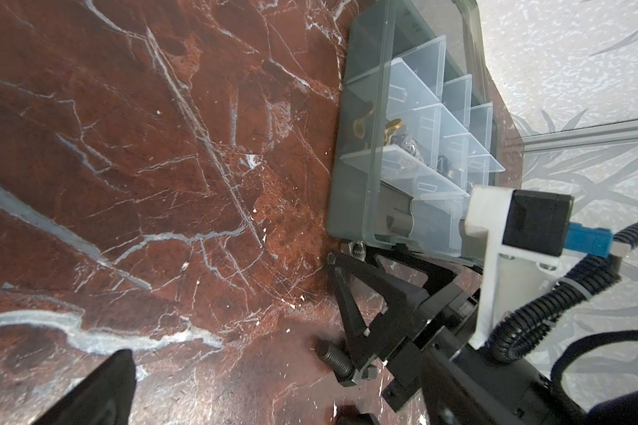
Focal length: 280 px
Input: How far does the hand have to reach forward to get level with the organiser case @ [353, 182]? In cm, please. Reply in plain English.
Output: 14.5 cm or so.
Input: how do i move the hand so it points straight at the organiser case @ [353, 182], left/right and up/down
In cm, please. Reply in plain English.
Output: Needs 6.0 cm right and 0.3 cm up to point at the organiser case @ [353, 182].
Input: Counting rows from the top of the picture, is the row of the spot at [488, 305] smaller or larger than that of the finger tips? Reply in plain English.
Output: The row number is smaller for the spot at [488, 305].
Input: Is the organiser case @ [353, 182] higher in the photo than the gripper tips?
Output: Yes.
